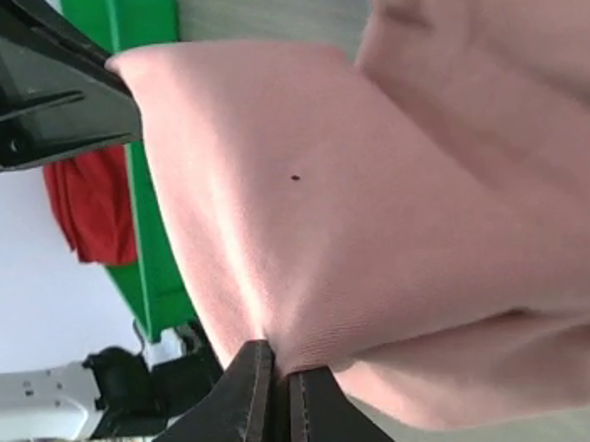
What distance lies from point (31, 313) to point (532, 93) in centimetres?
82.4

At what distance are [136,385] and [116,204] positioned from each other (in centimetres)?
23.7

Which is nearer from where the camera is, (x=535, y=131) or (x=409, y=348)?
(x=409, y=348)

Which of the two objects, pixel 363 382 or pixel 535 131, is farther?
pixel 535 131

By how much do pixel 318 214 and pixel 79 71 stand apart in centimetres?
15.5

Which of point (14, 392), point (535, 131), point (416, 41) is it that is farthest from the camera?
point (14, 392)

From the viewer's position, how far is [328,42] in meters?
0.400

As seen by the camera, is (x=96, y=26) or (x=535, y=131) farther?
(x=96, y=26)

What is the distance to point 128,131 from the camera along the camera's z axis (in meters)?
0.285

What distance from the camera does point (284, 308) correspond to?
13.6 cm

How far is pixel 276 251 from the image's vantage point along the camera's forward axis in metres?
0.153

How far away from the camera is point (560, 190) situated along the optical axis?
8.96 inches

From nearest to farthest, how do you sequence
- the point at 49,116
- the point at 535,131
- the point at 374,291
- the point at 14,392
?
the point at 374,291 < the point at 535,131 < the point at 49,116 < the point at 14,392

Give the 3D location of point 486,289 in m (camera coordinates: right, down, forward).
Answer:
(0.047, 0.017, 0.159)

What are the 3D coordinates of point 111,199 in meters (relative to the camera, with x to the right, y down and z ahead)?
(-0.219, -0.025, 0.791)

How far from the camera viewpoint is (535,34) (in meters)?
0.255

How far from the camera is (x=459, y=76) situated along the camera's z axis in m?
0.287

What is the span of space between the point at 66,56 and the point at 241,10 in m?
0.247

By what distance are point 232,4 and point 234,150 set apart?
0.354m

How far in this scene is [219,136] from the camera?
0.641 feet

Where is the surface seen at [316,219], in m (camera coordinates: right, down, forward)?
(0.005, 0.000, 0.161)

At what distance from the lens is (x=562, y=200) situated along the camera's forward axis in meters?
0.224

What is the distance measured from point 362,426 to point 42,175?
81.5 centimetres
